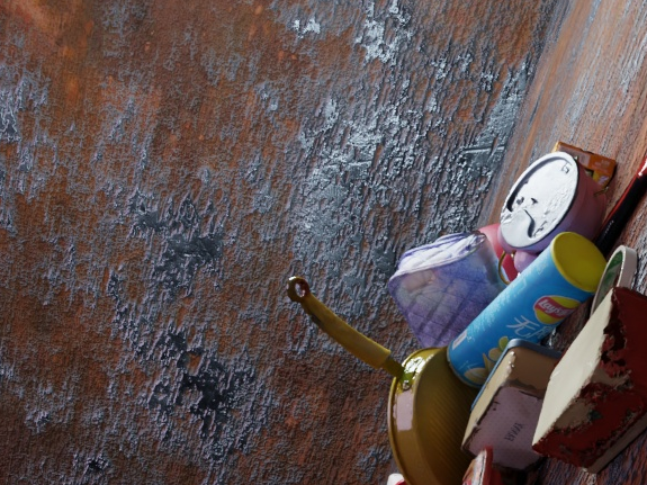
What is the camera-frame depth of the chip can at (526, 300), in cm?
111.8
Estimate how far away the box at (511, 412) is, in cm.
105.2
